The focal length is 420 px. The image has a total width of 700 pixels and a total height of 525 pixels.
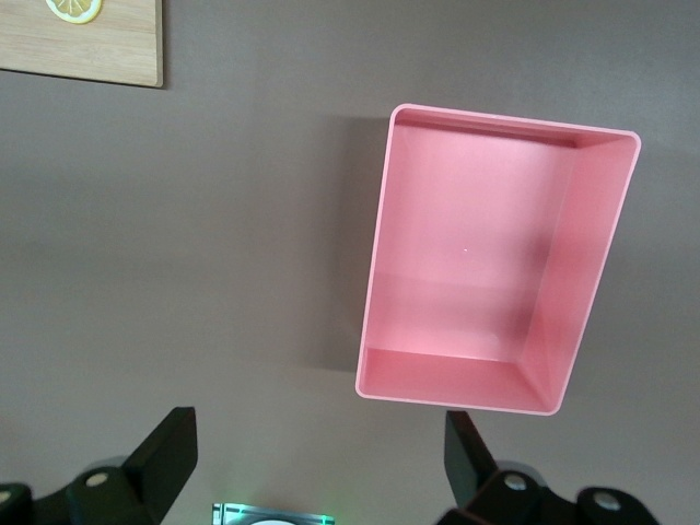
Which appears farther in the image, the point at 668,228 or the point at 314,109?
the point at 668,228

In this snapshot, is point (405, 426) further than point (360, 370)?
Yes

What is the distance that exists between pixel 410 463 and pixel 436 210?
0.385 metres

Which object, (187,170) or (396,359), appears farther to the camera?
(396,359)

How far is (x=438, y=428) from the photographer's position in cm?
61.6

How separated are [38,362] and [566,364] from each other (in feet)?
2.271

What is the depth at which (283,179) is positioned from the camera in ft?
1.671

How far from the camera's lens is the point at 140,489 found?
0.112 m

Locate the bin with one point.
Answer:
[377, 295]

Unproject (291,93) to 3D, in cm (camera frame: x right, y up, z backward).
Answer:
(-7.0, 19.4, -48.0)

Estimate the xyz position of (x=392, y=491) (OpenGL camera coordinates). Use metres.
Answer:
(0.061, -0.353, -0.653)

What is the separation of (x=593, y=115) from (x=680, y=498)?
604 millimetres

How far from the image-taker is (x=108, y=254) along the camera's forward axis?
21.23 inches

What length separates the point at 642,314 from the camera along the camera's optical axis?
55.8 centimetres

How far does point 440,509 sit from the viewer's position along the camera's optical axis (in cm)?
66.3

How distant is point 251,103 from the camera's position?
0.483m

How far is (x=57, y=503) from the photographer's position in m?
0.101

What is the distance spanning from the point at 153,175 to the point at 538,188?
0.465 m
